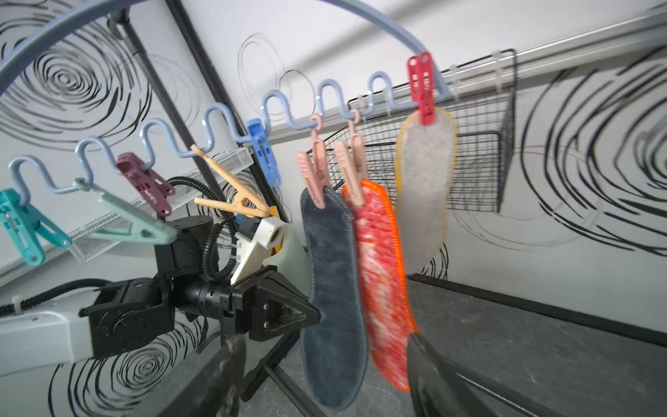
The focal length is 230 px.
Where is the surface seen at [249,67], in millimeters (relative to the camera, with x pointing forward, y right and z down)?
(623, -205, -349)

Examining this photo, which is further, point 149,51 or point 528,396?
point 149,51

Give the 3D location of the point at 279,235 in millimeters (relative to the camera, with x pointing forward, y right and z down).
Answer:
(298, -60, 33)

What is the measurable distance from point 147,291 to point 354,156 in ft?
0.940

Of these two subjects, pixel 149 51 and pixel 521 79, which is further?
pixel 149 51

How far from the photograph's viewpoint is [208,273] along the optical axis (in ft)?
0.959

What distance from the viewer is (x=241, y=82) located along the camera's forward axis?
2.218 feet

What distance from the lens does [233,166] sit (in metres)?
0.731

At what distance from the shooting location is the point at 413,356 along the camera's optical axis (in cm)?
8.7

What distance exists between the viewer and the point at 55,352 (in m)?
0.239

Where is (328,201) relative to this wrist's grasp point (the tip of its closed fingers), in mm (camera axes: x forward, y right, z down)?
(128, 1, -57)

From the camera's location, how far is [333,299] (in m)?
0.262

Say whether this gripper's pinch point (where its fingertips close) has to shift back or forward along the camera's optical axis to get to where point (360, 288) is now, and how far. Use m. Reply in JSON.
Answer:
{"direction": "forward", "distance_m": 0.149}

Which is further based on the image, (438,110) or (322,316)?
(322,316)

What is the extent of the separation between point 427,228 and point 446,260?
0.369 meters

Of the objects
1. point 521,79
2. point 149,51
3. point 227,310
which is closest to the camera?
point 227,310

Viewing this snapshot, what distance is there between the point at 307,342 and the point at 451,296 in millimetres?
363

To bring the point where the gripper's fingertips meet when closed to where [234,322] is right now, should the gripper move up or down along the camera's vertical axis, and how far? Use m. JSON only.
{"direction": "down", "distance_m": 0.067}

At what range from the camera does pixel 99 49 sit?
556mm

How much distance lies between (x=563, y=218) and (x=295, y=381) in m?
0.557

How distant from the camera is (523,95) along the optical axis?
1.093 feet

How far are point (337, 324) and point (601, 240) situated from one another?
17.06 inches

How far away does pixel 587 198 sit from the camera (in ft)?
1.150

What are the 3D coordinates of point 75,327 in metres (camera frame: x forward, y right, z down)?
(0.240, -0.260, 0.116)

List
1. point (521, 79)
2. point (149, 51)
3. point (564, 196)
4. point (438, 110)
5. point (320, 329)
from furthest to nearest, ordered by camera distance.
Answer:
point (149, 51) > point (564, 196) > point (521, 79) > point (320, 329) > point (438, 110)

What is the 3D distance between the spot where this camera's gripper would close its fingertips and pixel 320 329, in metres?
0.200

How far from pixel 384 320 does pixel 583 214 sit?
0.375m
